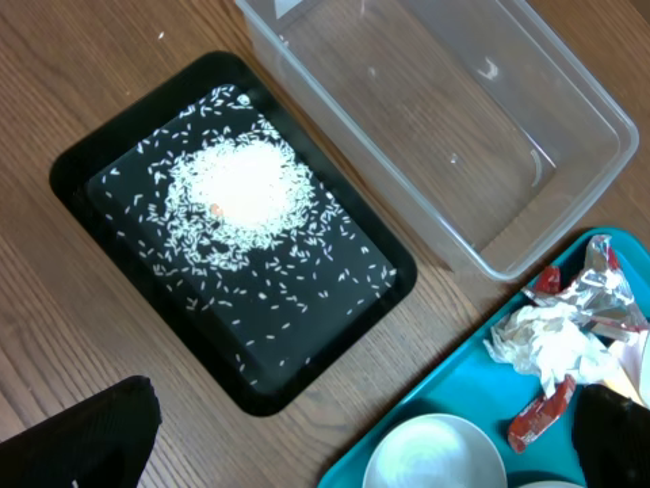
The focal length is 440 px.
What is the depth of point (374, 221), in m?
0.40
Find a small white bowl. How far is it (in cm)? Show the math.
Pixel: (436, 453)
Endpoints: (375, 450), (496, 450)
Apparent size = 496 - 375 = 121 px
Physical size ≈ 10.4 cm
Distance from the camera = focal length · physical size / apparent size = 440 · 10.4 / 121 = 37.8 cm
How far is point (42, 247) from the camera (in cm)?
37.4
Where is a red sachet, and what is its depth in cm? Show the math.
Pixel: (545, 408)
Endpoints: (509, 443), (575, 382)
Apparent size = √((575 - 509)² + (443 - 382)²) = 90 px
Physical size ≈ 8.2 cm
Distance from the camera = focal length · physical size / apparent size = 440 · 8.2 / 90 = 40.1 cm
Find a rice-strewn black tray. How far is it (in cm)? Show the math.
Pixel: (267, 313)
Endpoints: (131, 107), (343, 350)
Apparent size = √((343 - 131)² + (350 - 107)²) = 322 px
Physical size ≈ 27.5 cm
Distance from the camera = focal length · physical size / apparent size = 440 · 27.5 / 322 = 37.6 cm
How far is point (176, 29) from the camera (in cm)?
41.6
